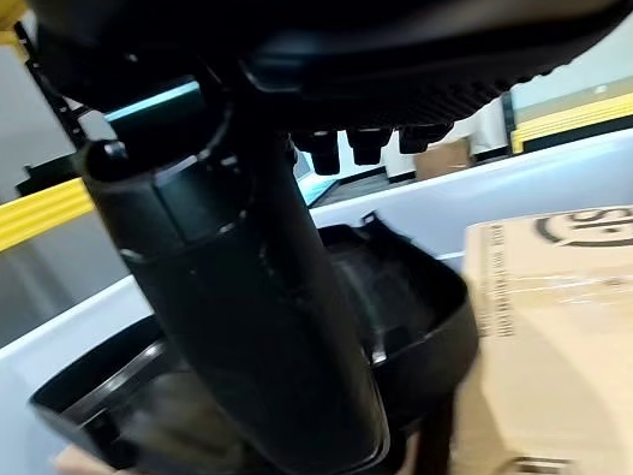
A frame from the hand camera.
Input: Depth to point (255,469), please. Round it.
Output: 12 centimetres.
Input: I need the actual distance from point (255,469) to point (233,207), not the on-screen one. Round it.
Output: 11 centimetres.
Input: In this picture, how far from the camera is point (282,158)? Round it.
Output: 6 centimetres.
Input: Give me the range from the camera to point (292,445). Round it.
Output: 7 centimetres.
